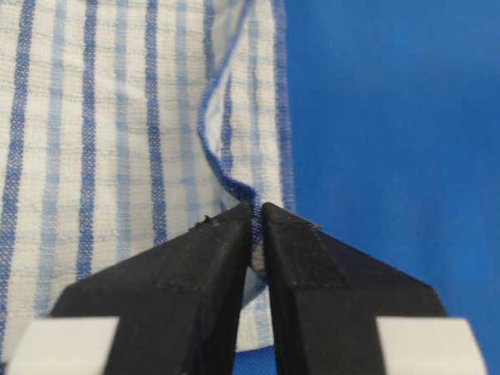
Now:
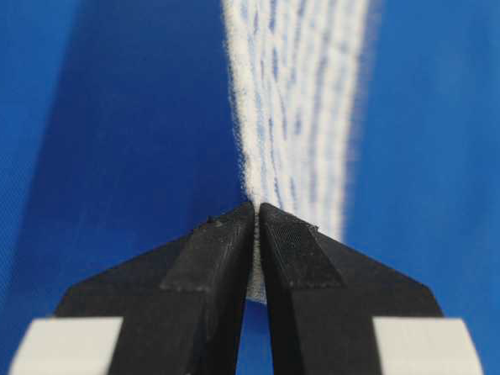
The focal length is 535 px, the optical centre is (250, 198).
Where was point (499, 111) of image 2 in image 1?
[322, 54]
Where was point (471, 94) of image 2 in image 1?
[287, 38]
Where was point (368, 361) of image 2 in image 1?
on the gripper
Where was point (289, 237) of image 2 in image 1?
on the gripper
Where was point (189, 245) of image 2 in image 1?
on the gripper
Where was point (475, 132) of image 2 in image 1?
[297, 80]
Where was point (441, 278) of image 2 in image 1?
hidden
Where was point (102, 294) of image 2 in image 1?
on the gripper
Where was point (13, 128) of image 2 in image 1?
out of view
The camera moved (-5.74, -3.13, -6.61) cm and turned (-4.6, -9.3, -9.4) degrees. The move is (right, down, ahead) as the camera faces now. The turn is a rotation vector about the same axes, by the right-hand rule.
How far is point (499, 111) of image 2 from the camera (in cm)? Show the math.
Same point in image 1: (322, 54)
Lens distortion: small
Corrected for the turn = (322, 54) rotated by (4.6, 9.3, 9.4) degrees = (444, 22)
Shift in y = 22 - 111 = -89 px
Pixels from centre = 22 - 198 = -176 px
Depth = (focal length * move down - pixels from centre * move ahead) / shift = (535 * (-3.13) - (-176) * (-6.61)) / (-89) = (-1674.55 - 1163.36) / (-89) = -2837.91 / (-89) = 31.9 cm
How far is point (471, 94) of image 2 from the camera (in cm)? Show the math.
Same point in image 1: (287, 38)
Lens distortion: small
Corrected for the turn = (287, 38) rotated by (4.6, 9.3, 9.4) degrees = (409, 1)
Shift in y = 1 - 94 = -93 px
Pixels from centre = 1 - 198 = -197 px
Depth = (focal length * move down - pixels from centre * move ahead) / shift = (535 * (-3.13) - (-197) * (-6.61)) / (-93) = (-1674.55 - 1302.17) / (-93) = -2976.72 / (-93) = 32.0 cm
